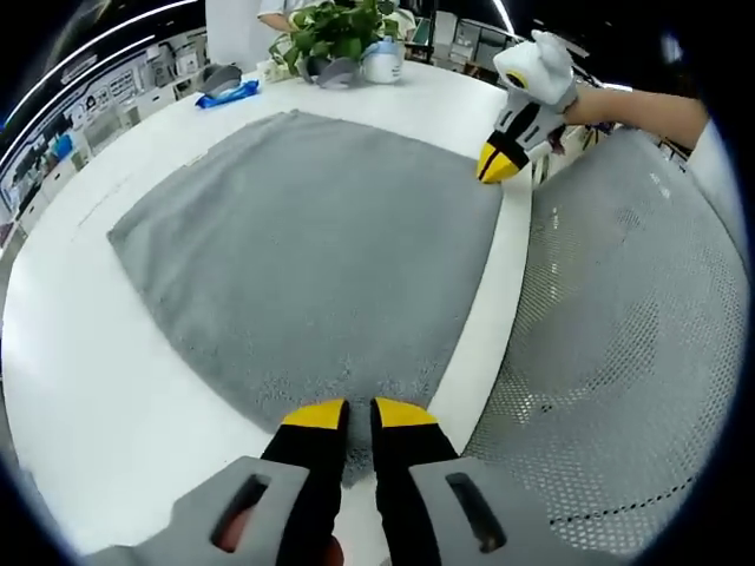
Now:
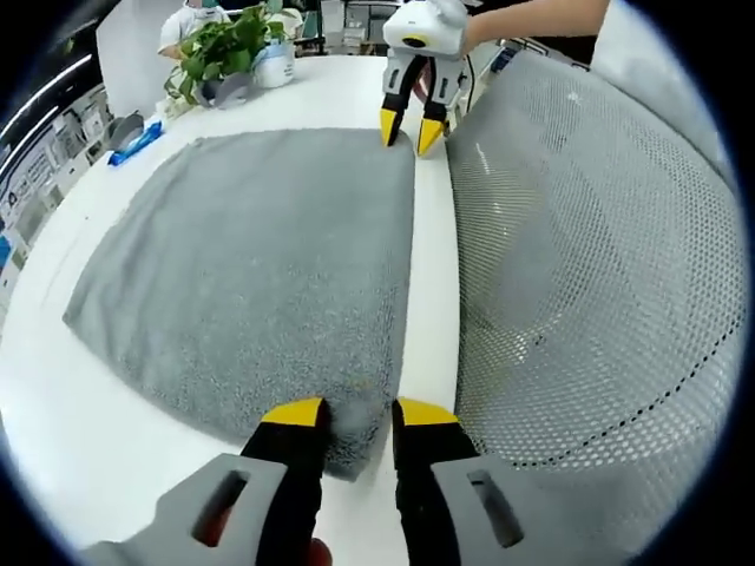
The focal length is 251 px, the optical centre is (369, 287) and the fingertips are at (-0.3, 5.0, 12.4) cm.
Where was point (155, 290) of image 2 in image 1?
[211, 243]
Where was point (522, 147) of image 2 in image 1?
[600, 220]
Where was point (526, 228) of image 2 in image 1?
[578, 296]
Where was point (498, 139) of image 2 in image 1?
[580, 204]
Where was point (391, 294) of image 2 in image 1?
[446, 327]
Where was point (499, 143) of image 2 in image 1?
[580, 208]
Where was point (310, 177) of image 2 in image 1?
[399, 186]
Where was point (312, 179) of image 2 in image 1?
[400, 189]
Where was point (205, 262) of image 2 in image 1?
[272, 233]
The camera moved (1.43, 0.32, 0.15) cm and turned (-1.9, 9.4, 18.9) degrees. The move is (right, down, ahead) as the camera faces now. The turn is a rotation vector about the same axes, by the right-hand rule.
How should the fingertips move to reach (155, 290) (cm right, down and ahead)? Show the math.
Match in image 1: (211, 243)
Lens distortion: too large to triangulate
Depth by eye ≈ 14.8 cm
Right of the camera ≈ -17.4 cm
Down from the camera ≈ 0.3 cm
From the fingertips = (right, down, depth) − fingertips = (-17.4, 0.3, 14.8) − (-0.3, 5.0, 12.4) = (-17.1, -4.7, 2.4) cm
Between the fingers? no
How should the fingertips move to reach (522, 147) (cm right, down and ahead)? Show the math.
Match in image 1: (600, 220)
Lens distortion: too large to triangulate
Depth by eye ≈ 15.7 cm
Right of the camera ≈ 12.9 cm
Down from the camera ≈ -11.7 cm
From the fingertips = (right, down, depth) − fingertips = (12.9, -11.7, 15.7) − (-0.3, 5.0, 12.4) = (13.2, -16.7, 3.3) cm
Between the fingers? no
